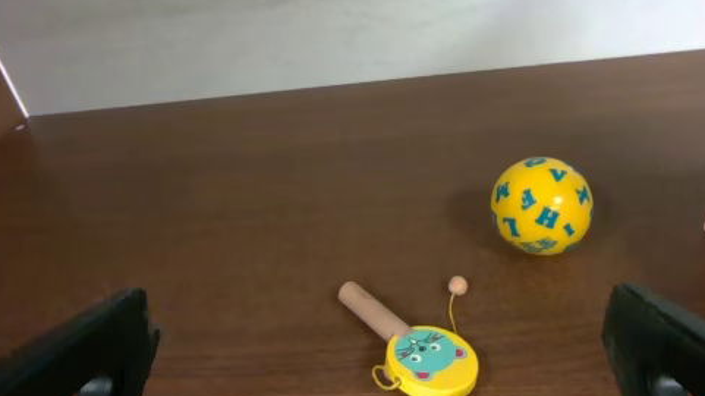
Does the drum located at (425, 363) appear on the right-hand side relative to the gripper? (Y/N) Y.
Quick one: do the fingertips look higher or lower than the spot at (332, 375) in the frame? Higher.
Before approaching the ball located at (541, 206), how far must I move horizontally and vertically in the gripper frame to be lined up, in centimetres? Right: 10 centimetres, down: 9 centimetres.
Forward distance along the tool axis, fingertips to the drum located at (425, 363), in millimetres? 103 millimetres.
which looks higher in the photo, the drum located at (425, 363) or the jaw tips The jaw tips.
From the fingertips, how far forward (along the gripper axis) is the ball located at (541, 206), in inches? 7 inches.
